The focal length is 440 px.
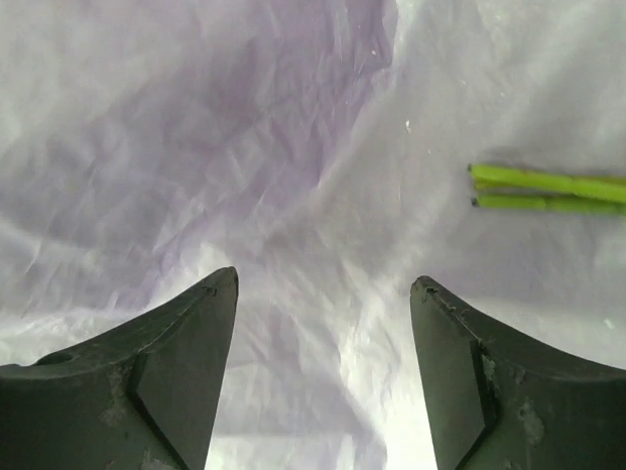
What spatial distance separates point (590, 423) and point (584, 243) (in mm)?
103

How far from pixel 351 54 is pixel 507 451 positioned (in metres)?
0.130

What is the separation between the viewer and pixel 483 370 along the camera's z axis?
0.263ft

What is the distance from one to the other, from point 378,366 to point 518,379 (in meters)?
0.128

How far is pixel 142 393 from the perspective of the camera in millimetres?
78

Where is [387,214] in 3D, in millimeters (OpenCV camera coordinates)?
(29, -8, 169)

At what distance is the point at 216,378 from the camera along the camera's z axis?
13.0 cm

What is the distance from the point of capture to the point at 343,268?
185 mm

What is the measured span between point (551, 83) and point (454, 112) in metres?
0.030

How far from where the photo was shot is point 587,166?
129mm

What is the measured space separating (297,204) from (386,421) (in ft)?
0.345

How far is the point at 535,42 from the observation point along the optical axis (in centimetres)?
12.7

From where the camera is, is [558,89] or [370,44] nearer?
[558,89]

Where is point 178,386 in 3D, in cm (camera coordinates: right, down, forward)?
(-3.0, 3.4, 9.7)

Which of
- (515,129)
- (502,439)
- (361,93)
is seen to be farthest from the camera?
(361,93)

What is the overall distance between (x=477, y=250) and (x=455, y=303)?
1.84 inches

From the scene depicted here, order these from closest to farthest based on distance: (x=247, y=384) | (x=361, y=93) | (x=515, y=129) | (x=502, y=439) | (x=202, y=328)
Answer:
(x=502, y=439) → (x=202, y=328) → (x=515, y=129) → (x=361, y=93) → (x=247, y=384)

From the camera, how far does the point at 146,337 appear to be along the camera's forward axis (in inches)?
3.56

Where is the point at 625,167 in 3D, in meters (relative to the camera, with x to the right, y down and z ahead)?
(0.093, -0.020, 0.124)

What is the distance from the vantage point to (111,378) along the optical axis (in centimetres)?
6.8

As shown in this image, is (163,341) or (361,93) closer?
(163,341)

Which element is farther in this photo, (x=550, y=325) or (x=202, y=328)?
(x=550, y=325)

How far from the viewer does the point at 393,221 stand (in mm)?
168
